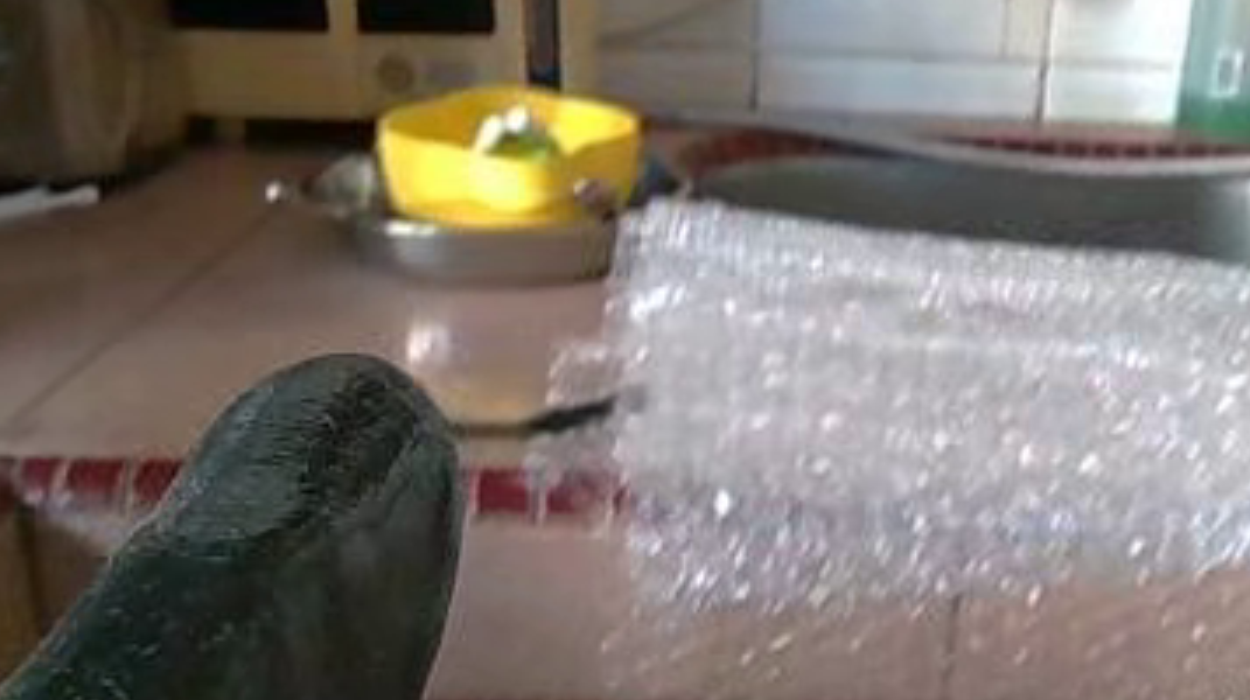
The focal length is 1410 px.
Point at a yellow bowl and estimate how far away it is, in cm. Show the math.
Pixel: (442, 180)
Opposite edges: (379, 157), (639, 157)
Apparent size = 639 - 379 = 260 px
True size ≈ 10.6 cm
Distance from the camera = focal length · true size / apparent size = 1410 · 10.6 / 260 = 57.5 cm
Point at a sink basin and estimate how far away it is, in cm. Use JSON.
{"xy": [1244, 222], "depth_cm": 87.7}
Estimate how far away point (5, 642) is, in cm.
40.1
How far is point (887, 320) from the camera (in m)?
0.48
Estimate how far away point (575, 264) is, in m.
0.58
